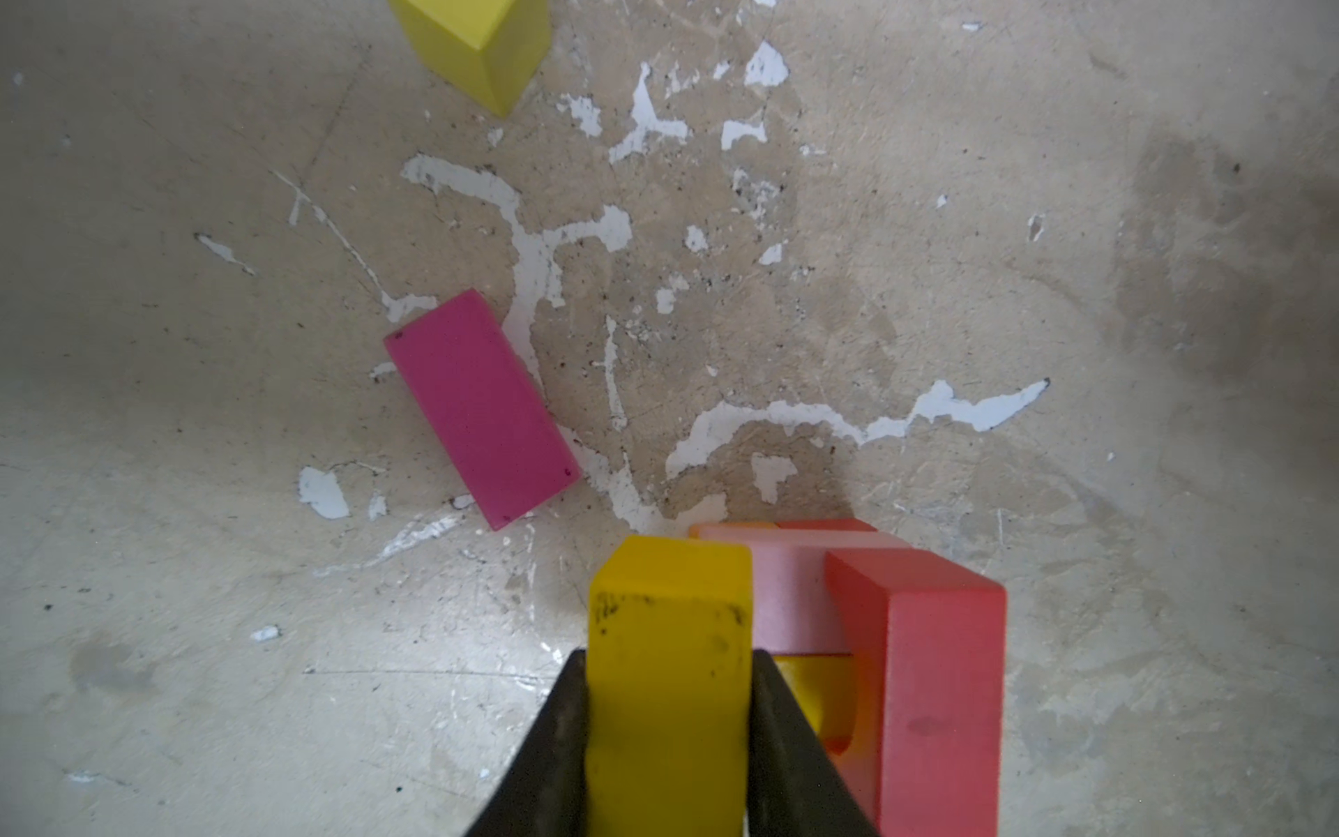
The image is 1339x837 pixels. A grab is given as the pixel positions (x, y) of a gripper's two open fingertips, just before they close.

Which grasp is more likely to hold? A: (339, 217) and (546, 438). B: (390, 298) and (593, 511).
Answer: B

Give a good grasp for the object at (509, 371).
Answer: [[417, 455], [567, 365]]

